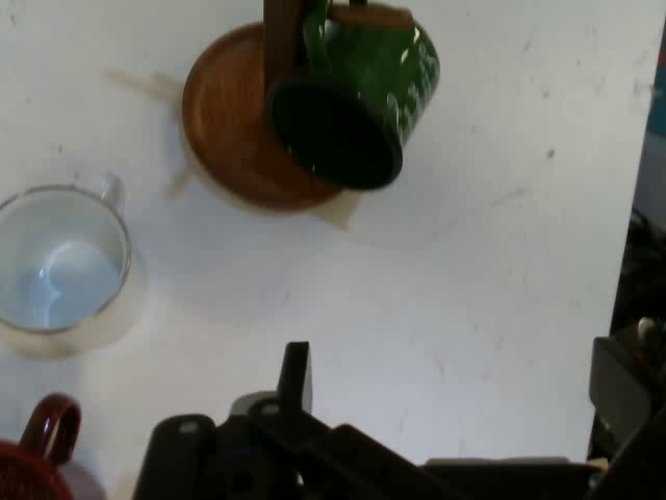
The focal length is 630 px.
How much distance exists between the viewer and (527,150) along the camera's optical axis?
497mm

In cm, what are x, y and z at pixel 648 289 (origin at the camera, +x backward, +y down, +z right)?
(-95.8, 6.0, 47.5)

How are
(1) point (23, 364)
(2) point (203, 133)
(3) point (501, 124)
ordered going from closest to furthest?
(1) point (23, 364)
(2) point (203, 133)
(3) point (501, 124)

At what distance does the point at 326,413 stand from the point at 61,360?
0.18 meters

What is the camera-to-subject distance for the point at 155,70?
489 millimetres

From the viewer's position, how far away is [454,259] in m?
0.47

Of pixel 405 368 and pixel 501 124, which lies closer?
pixel 405 368

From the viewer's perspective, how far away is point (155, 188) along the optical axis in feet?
1.52

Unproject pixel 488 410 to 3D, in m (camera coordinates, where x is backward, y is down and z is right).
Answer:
(-0.434, 0.111, 0.106)

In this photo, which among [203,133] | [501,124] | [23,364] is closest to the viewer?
[23,364]

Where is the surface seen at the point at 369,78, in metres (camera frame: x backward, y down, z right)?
(-0.346, -0.094, 0.020)

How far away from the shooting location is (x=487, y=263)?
0.47 meters

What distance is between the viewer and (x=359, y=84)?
342 millimetres

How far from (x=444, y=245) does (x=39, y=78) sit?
0.33 meters

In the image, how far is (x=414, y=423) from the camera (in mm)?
427

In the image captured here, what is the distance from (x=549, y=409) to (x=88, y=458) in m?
0.31

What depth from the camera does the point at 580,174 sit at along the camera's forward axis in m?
0.49

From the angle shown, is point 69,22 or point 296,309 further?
point 69,22

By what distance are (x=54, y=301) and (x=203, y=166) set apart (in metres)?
0.14

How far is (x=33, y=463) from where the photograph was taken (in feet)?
1.05

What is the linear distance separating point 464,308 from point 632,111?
0.729ft

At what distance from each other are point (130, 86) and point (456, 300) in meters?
0.29

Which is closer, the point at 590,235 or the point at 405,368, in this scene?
the point at 405,368
